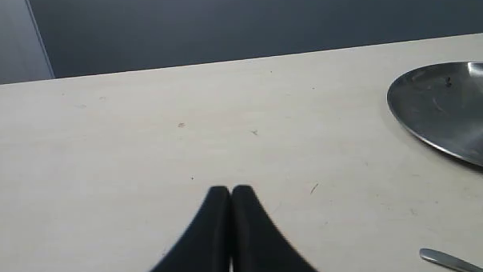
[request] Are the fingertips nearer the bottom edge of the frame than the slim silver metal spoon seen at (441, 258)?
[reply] No.
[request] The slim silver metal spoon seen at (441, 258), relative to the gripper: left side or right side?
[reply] Should be right.
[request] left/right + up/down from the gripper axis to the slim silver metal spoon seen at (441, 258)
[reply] It's 16.8 cm to the right and 14.8 cm down in the gripper's frame.
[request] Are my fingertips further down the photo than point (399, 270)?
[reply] No.
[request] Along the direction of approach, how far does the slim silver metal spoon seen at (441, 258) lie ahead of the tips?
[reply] Close to 15.3 cm.
